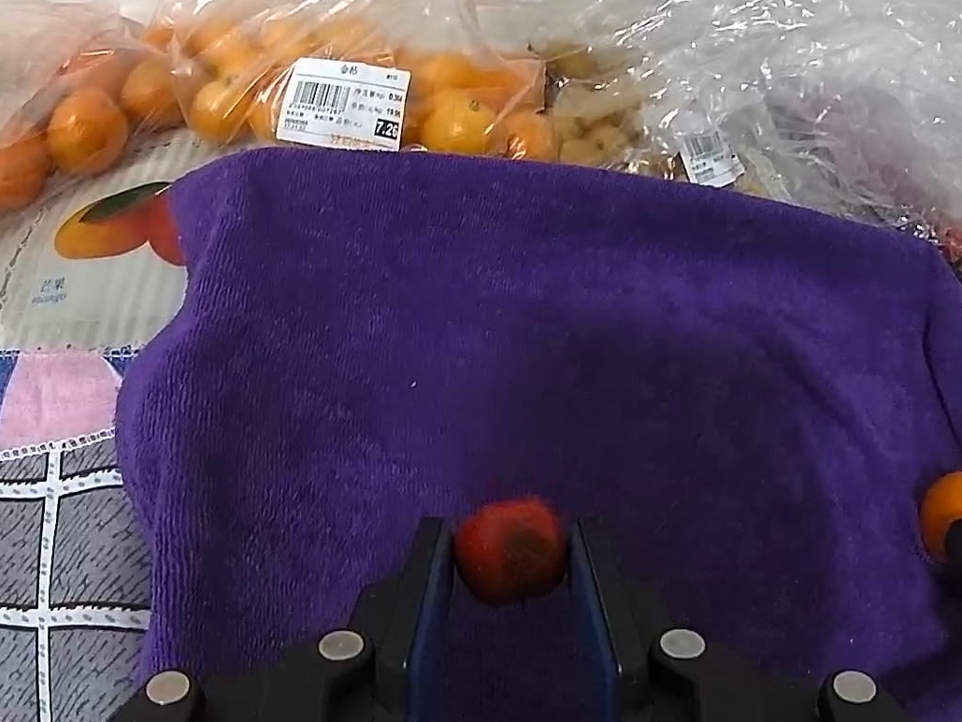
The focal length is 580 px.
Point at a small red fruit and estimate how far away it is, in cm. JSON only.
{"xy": [509, 544], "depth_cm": 10.6}
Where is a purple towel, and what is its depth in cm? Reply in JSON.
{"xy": [749, 384], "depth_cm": 20.0}
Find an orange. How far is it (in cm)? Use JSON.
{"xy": [89, 131], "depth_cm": 18.1}
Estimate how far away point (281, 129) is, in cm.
20.4
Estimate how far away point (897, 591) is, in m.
0.166
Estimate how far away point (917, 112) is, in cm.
18.8
